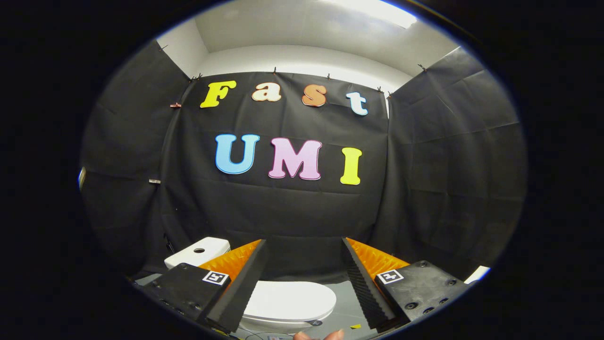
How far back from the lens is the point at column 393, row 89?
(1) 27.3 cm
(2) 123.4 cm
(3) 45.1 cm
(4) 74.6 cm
2
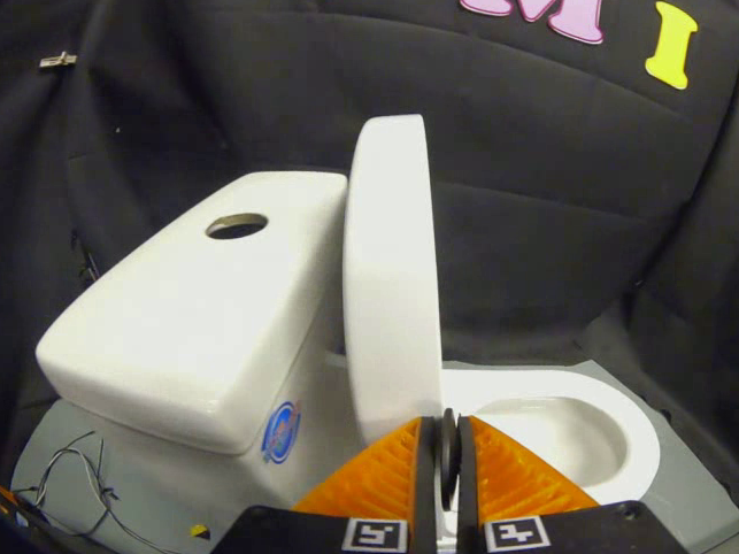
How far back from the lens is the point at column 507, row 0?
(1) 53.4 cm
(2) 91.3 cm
1
